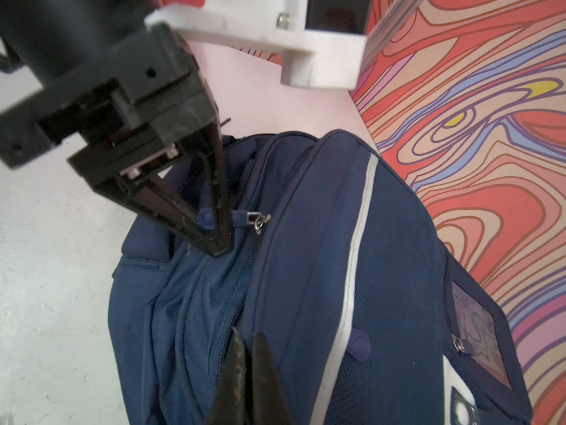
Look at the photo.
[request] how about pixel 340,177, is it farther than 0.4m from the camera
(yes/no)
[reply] No
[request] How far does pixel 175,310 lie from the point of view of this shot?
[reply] 0.140m
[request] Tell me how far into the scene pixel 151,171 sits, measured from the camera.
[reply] 0.105m
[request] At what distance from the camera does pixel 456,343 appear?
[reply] 0.229m
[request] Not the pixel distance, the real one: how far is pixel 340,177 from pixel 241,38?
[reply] 0.131m
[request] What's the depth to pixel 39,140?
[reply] 0.068m
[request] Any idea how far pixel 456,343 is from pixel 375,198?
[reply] 0.138m
